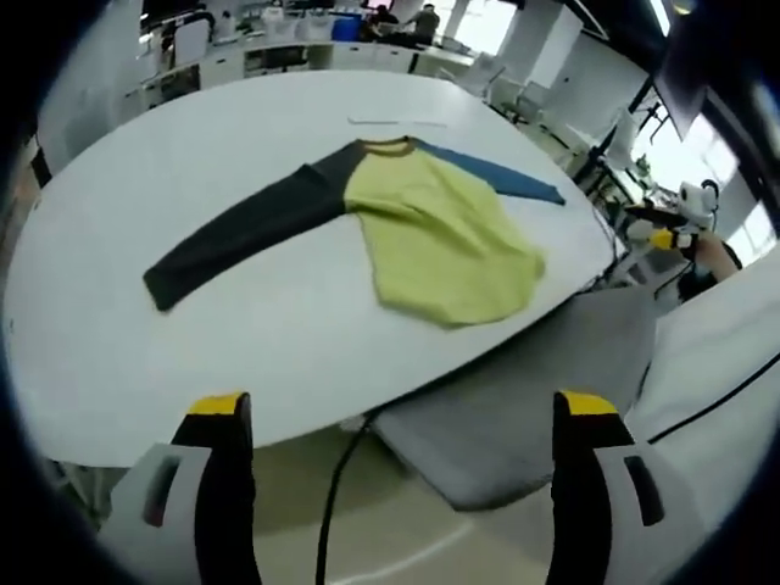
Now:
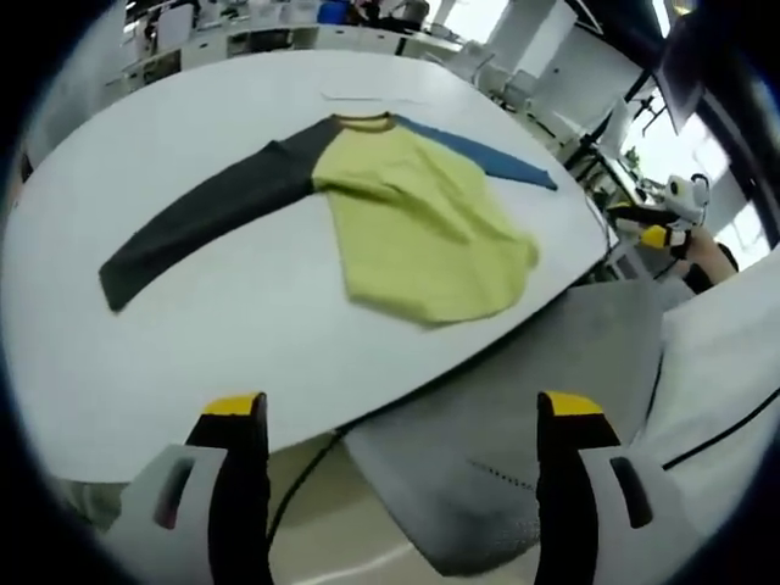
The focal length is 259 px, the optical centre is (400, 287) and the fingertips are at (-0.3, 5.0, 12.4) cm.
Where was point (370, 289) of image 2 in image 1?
[397, 296]
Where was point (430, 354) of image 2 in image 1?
[448, 350]
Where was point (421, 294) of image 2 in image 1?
[441, 300]
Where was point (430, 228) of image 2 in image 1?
[448, 244]
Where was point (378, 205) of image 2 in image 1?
[402, 224]
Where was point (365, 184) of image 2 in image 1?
[389, 205]
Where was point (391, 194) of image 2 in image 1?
[413, 214]
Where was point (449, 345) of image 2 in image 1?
[464, 344]
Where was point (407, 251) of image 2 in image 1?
[428, 264]
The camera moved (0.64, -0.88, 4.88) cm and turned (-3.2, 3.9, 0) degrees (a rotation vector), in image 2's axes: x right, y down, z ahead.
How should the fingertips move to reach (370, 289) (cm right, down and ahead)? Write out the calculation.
In image 1: (397, 296)
Lens distortion: small
Corrected for the turn = (397, 296) rotated by (3.2, -3.9, 0) degrees = (379, 282)
Shift in x = 379 - 370 = 9 px, too small to triangulate
Estimated depth ~ 26.0 cm
Right of the camera = (x - centre x) * depth / focal length = (370 - 400) * 26.0 / 259 = -3.0 cm
Down from the camera = (y - centre y) * depth / focal length = (289 - 287) * 26.0 / 259 = 0.2 cm
From the fingertips = (right, down, depth) - fingertips = (-3.0, 0.2, 26.0) - (-0.3, 5.0, 12.4) = (-2.7, -4.8, 13.6) cm
Is that point where the fingertips would close? no
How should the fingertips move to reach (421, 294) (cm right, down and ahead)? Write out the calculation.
In image 1: (441, 300)
Lens distortion: small
Corrected for the turn = (441, 300) rotated by (3.2, -3.9, 0) degrees = (423, 285)
Shift in y = 285 - 294 = -9 px, too small to triangulate
Estimated depth ~ 27.6 cm
Right of the camera = (x - centre x) * depth / focal length = (421 - 400) * 27.6 / 259 = 2.2 cm
Down from the camera = (y - centre y) * depth / focal length = (294 - 287) * 27.6 / 259 = 0.7 cm
From the fingertips = (right, down, depth) - fingertips = (2.2, 0.7, 27.6) - (-0.3, 5.0, 12.4) = (2.5, -4.3, 15.2) cm
Is that point where the fingertips would close? no
